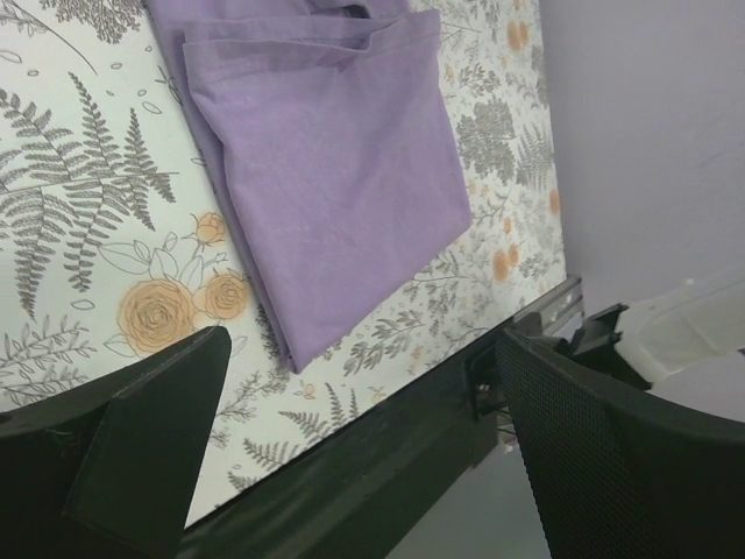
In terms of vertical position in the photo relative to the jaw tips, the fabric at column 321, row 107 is further up.
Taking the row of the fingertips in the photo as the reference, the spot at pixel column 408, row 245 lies above it.
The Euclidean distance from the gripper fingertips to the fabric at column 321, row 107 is 21cm.
